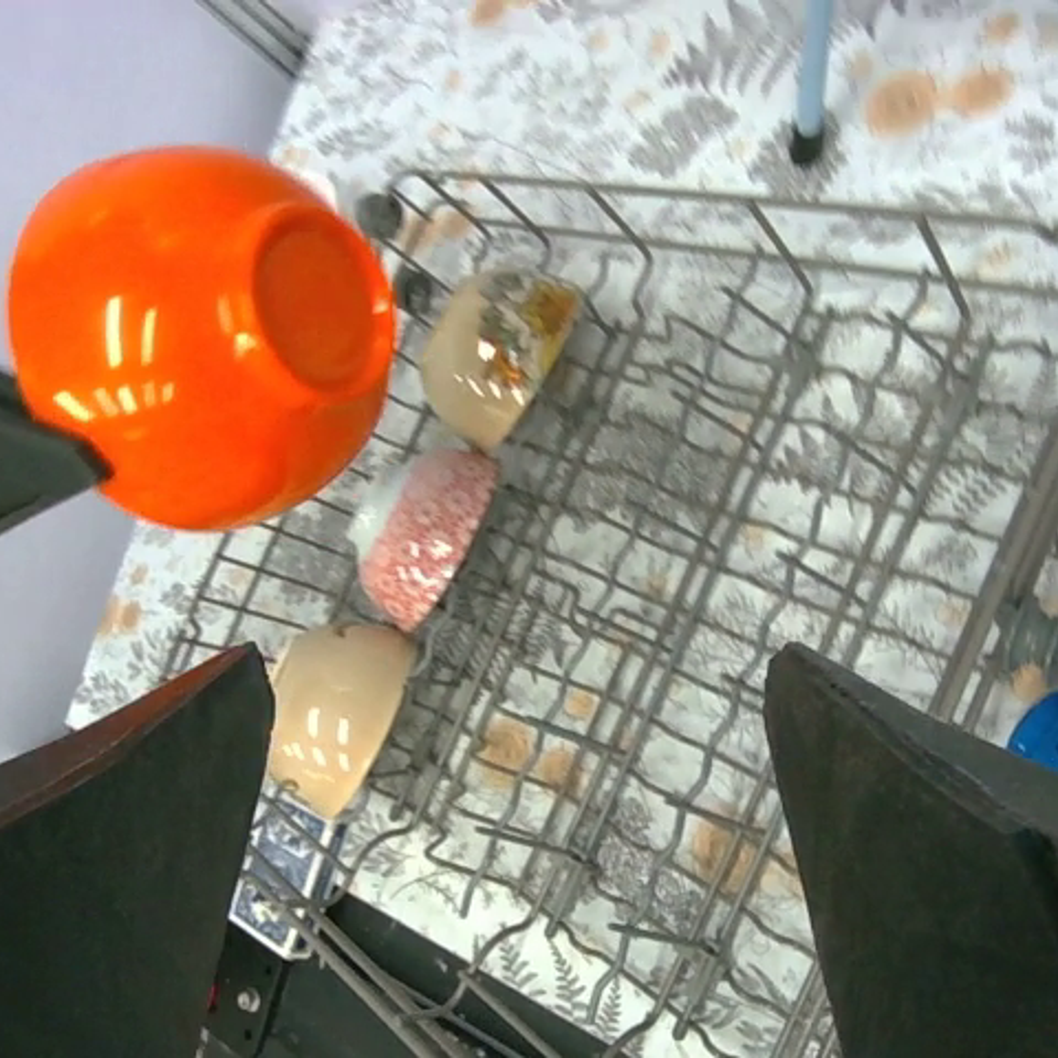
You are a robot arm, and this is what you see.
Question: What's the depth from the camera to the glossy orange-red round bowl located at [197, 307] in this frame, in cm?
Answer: Roughly 23.1 centimetres from the viewpoint.

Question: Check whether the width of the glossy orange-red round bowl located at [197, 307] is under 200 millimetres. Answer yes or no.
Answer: yes

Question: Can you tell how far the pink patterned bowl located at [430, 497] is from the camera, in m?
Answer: About 0.519 metres from the camera.

